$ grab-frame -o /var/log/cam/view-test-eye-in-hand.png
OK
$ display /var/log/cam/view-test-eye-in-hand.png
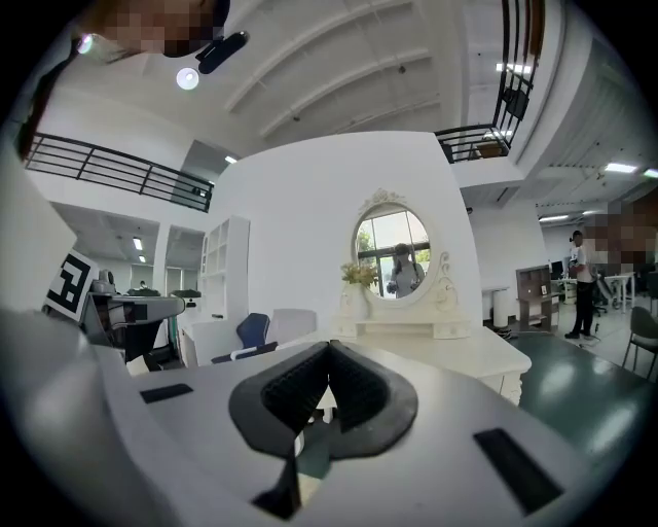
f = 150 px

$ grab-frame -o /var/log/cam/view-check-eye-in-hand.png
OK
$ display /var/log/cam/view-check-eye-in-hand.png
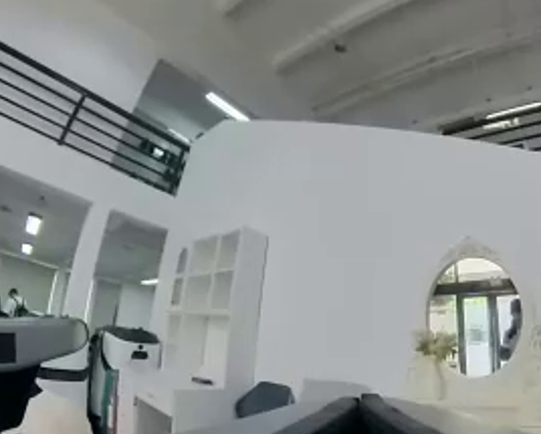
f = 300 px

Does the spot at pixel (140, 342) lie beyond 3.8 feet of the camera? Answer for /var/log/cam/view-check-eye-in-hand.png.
Yes.

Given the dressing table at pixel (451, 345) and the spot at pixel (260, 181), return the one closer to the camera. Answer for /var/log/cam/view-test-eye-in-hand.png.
The dressing table at pixel (451, 345).

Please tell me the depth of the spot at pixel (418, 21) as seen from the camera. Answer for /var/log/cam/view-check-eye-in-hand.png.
Around 13.7 feet.

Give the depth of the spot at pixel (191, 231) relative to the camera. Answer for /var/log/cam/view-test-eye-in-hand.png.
Around 8.5 feet.

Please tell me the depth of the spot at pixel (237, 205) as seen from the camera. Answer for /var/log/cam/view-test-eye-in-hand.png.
Around 6.6 feet.

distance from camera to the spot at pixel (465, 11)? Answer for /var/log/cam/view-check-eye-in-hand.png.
Around 12.2 feet.

